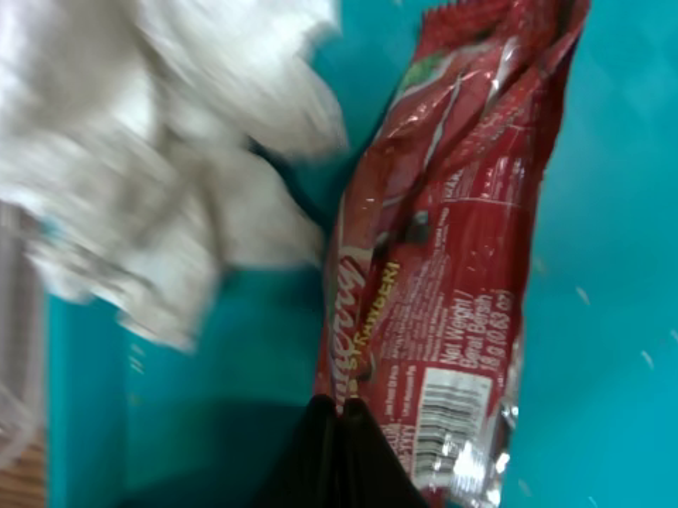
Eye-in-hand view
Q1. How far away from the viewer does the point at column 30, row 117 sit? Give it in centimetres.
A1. Approximately 9cm

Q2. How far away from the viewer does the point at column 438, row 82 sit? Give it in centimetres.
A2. Approximately 11cm

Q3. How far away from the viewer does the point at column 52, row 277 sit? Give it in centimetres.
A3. Approximately 9cm

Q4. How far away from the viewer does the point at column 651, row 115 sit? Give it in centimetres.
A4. Approximately 12cm

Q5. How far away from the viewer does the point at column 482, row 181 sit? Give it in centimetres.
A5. Approximately 11cm

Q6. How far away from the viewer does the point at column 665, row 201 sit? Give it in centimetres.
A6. Approximately 12cm

